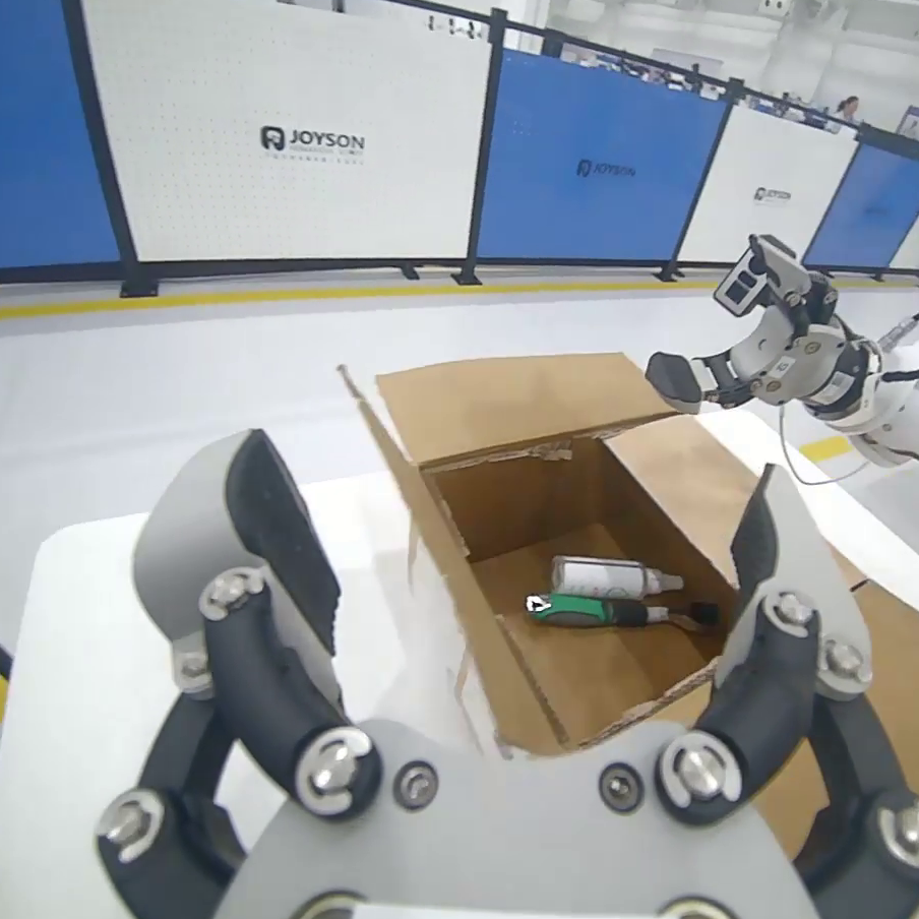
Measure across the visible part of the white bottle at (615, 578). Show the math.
True size ≈ 14.2 cm
Edges: (552, 574), (683, 583)
Size in pixels = √((683 − 552)² + (583 − 574)²) = 131 px
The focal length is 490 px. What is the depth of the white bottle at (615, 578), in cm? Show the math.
Depth = focal length × true size ÷ size in pixels = 490 × 14.2 ÷ 131 = 53.1 cm
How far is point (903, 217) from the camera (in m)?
3.977
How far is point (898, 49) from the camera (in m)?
4.258
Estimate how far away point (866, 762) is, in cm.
7.0
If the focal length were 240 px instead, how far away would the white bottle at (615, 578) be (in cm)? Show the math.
Depth = focal length × true size ÷ size in pixels = 240 × 14.2 ÷ 131 = 26.0 cm
